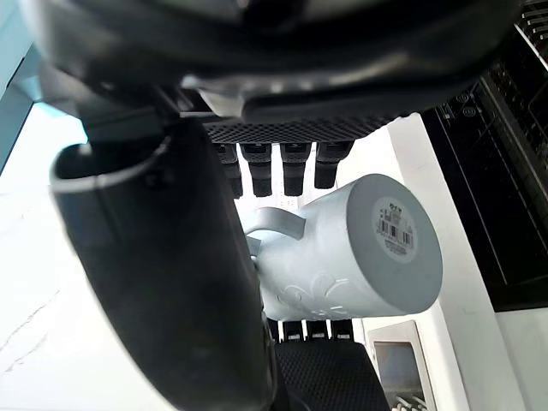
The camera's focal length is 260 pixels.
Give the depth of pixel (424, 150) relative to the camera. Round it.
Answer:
0.29 m
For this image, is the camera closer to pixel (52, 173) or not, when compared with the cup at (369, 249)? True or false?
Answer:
True
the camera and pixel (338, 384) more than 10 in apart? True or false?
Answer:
False
